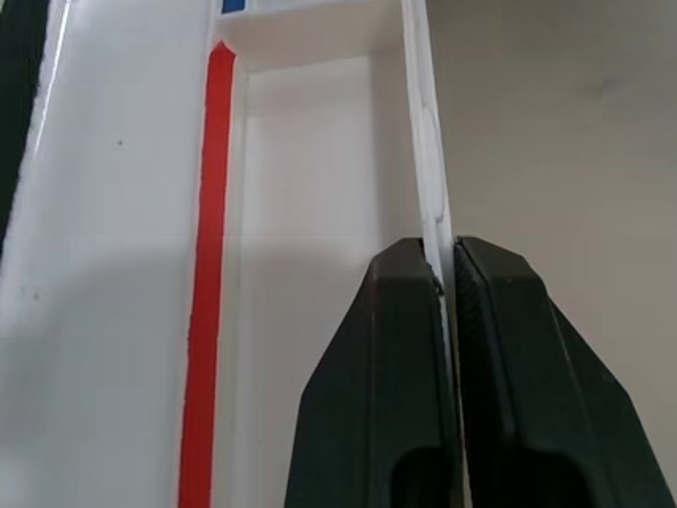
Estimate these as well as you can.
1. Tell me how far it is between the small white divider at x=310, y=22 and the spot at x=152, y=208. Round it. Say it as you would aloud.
five centimetres
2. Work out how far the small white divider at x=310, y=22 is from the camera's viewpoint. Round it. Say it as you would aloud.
twelve centimetres
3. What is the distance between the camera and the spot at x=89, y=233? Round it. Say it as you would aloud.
thirteen centimetres
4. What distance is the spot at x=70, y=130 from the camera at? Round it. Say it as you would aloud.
fourteen centimetres
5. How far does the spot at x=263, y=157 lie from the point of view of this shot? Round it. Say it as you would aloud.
thirteen centimetres
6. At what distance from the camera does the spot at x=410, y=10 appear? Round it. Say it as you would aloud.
twelve centimetres
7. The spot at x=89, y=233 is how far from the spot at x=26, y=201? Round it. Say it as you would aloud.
two centimetres
